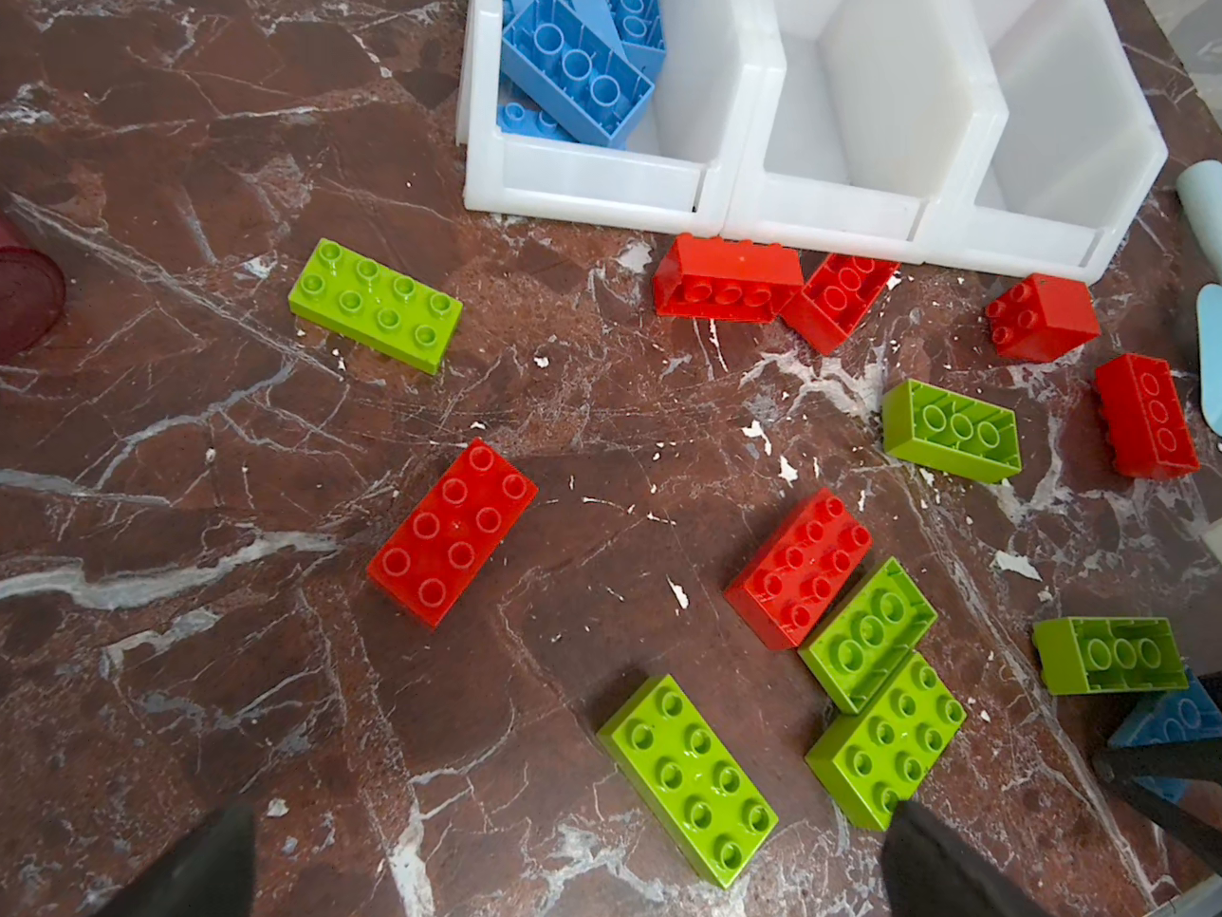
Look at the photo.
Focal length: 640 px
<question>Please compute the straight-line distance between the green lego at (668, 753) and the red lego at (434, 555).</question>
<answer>10.8 cm</answer>
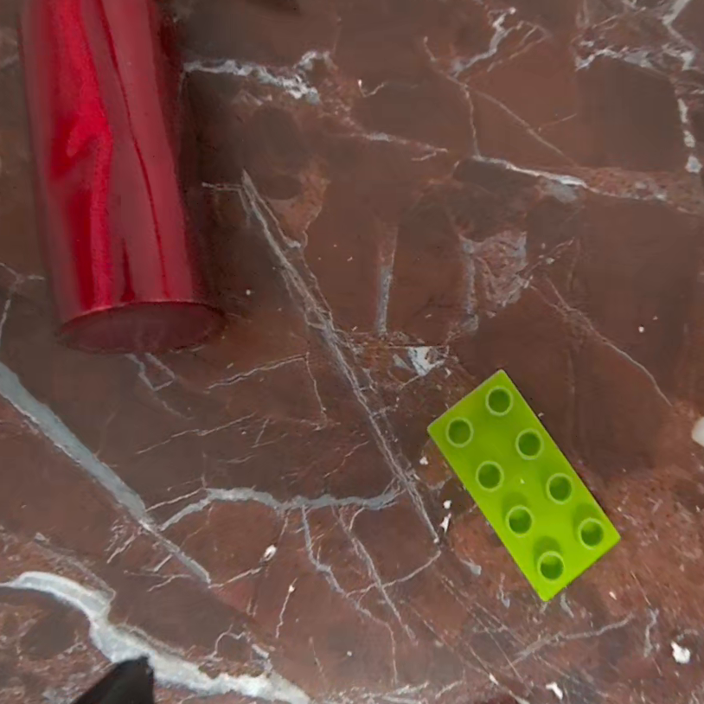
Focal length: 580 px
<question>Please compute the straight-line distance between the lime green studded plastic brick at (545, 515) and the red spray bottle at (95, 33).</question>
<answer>19.5 cm</answer>
